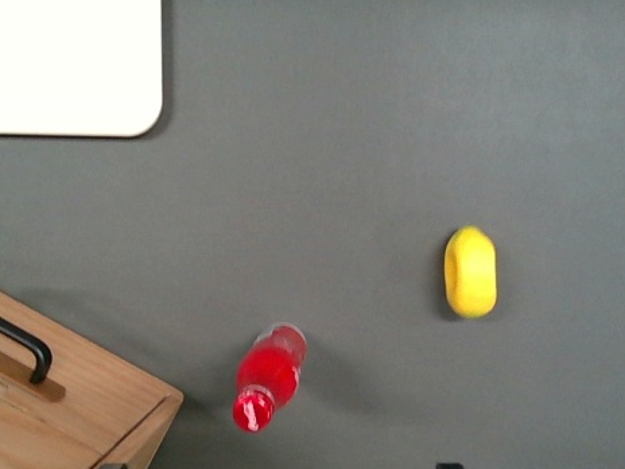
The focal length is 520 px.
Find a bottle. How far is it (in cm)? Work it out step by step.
Pixel: (268, 372)
Endpoints: (239, 371), (298, 384)
Size in pixels = sqrt((298 - 239)^2 + (384 - 371)^2) = 60 px
Real size: about 4.9 cm
Depth = focal length * real size / size in pixels = 520 * 4.9 / 60 = 42.5 cm
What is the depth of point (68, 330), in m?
0.54
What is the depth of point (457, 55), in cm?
48.9
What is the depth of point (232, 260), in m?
0.53
